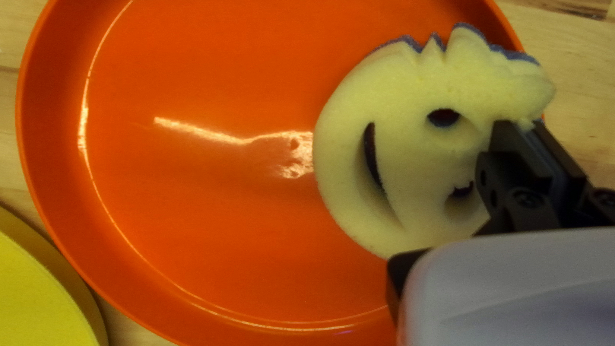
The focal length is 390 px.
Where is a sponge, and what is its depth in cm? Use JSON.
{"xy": [402, 100], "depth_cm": 15.2}
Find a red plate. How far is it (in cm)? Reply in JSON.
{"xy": [193, 212], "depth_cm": 22.3}
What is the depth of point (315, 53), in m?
0.191
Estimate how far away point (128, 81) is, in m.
0.194
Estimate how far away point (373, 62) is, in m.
0.154
